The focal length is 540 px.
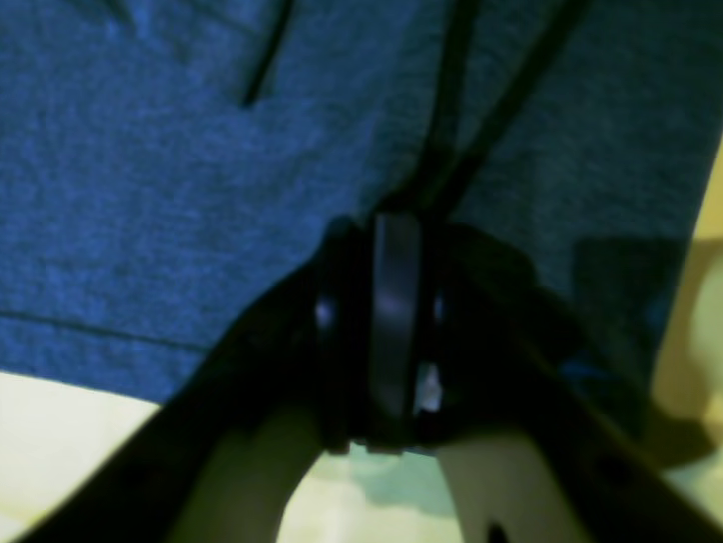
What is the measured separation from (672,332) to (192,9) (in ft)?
0.594

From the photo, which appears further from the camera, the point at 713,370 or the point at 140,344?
the point at 140,344

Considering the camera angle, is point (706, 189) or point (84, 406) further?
point (84, 406)

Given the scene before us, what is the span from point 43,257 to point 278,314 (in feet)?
0.577

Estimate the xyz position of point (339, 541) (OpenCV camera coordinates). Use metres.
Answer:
(-0.007, 0.090, 0.182)

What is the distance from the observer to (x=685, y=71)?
133 mm

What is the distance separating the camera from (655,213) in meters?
0.136

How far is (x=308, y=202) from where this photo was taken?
0.180 m

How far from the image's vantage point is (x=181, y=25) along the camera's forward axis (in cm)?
18.7

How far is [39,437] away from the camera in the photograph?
228mm

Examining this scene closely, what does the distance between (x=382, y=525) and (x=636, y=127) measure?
0.142 meters

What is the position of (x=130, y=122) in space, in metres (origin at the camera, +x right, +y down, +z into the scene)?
(-0.086, -0.055, 0.203)

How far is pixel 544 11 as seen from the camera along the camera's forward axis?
0.455 ft

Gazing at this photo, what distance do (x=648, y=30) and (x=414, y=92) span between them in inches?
2.40

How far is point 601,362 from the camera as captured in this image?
5.49 inches

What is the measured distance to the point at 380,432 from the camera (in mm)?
100

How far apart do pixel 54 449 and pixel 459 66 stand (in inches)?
8.44

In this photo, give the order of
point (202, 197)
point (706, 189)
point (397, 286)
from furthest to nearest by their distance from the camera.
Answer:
point (202, 197)
point (706, 189)
point (397, 286)

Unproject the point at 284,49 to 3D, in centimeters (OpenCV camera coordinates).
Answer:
(-2.6, -7.3, 18.0)

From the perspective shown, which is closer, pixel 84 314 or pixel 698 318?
pixel 698 318

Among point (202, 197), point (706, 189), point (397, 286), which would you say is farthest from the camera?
point (202, 197)

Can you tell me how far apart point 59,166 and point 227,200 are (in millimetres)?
78

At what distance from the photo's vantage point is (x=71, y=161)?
0.703 feet
